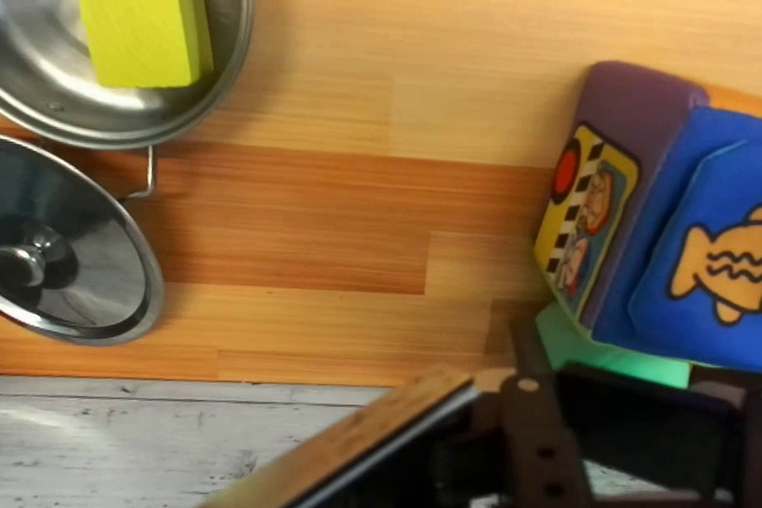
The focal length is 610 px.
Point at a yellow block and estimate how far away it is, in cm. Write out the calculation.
Position in the image: (146, 34)
Opposite edges: (87, 43), (210, 43)
Size in pixels = 210 - 87 = 123 px
Actual size ~ 3.9 cm
Distance = focal length * actual size / size in pixels = 610 * 3.9 / 123 = 19.3 cm
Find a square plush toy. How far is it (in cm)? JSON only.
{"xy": [729, 199], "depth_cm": 16.5}
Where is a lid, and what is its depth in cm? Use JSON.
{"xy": [29, 232], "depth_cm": 22.6}
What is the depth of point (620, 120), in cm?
19.4
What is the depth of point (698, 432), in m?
0.123
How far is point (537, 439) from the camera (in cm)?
9.8
